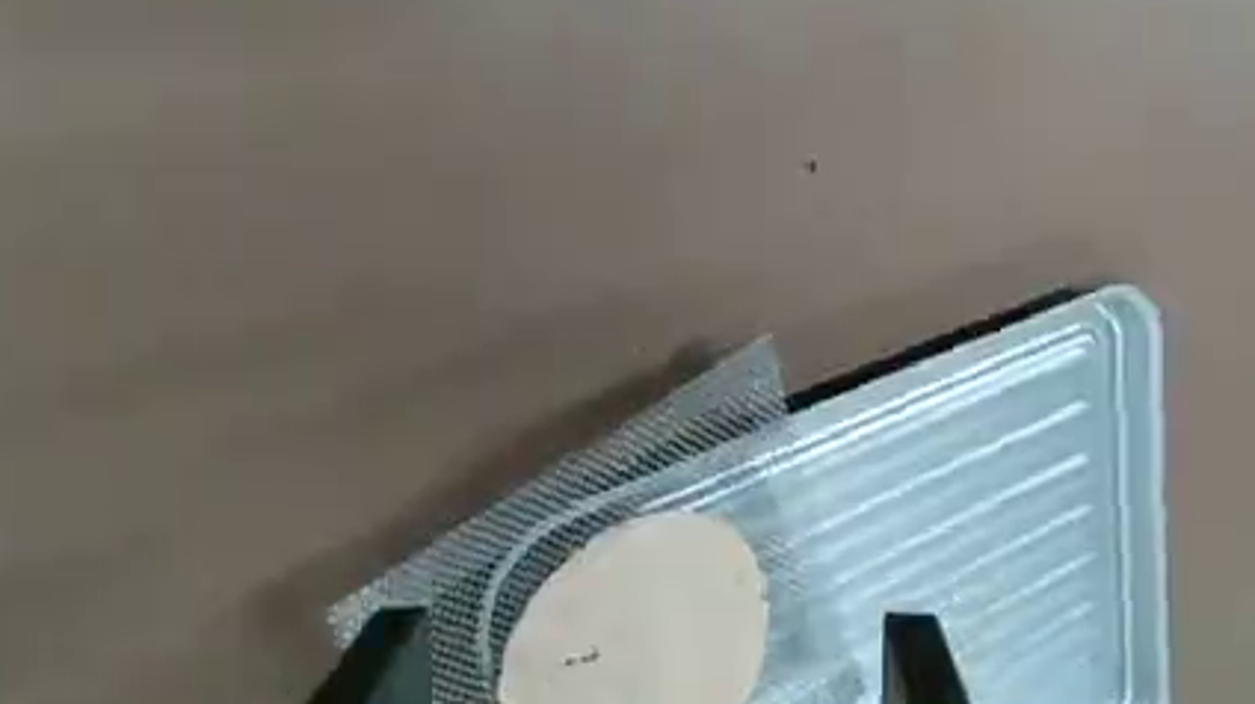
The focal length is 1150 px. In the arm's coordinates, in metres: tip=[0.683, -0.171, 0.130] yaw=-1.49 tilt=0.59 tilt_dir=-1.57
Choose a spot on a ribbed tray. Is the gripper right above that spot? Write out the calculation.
Ribbed tray: pixel (957, 507)
Going straight down, the gripper lands at: (376, 426)
Error right in the image ≈ 0.185 m
Error up in the image ≈ -0.058 m
Image right, in the arm's axes = (cos(yaw), sin(yaw)) = (cos(-1.49), sin(-1.49)) = (0.081, -0.997)
Image up, in the arm's axes = (-sin(yaw), cos(yaw)) = (0.997, 0.081)
Move = error right × image right + error up × image up = 0.185 × (0.081, -0.997) + (-0.058) × (0.997, 0.081) = (-0.043, -0.189) m
New position = tip + move = (0.683, -0.171) + (-0.043, -0.189) = (0.640, -0.360) m
Length of the move = √((-0.043)² + (-0.189)²) = 0.194 m
Lined up (within 0.02 m)? 0.194 ≥ 0.02, so no
